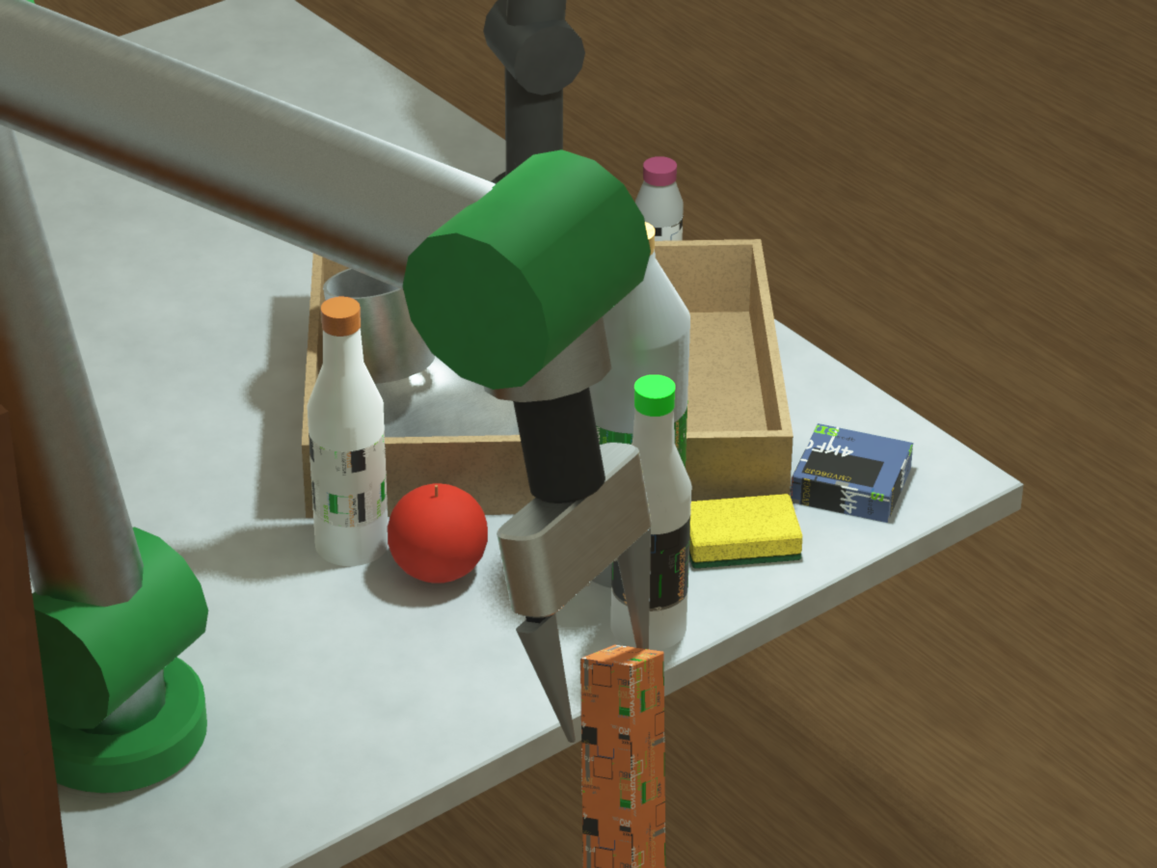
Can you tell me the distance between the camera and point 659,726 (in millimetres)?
1948

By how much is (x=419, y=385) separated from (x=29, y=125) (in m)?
0.75

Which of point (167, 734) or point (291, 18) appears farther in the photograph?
point (291, 18)

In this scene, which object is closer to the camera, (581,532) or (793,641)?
(581,532)

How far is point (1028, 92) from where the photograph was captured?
14.559 feet

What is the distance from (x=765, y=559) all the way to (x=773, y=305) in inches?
61.89

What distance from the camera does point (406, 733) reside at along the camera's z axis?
7.416 feet

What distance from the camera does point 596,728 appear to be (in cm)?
193.3

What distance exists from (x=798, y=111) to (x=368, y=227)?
2.64 m

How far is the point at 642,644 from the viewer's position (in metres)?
1.95

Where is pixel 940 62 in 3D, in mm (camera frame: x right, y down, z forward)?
(545, -559, 4509)

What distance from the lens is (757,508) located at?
96.32 inches

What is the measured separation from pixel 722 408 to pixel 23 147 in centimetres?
80.4

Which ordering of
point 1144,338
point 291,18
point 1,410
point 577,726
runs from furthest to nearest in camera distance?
1. point 1144,338
2. point 291,18
3. point 577,726
4. point 1,410

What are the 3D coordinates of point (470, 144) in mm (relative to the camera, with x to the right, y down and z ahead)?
(-107, -287, 2966)

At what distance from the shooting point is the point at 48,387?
2.06m

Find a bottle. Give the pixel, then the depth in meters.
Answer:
(347, 446), 2.353 meters

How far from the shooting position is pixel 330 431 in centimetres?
234.7
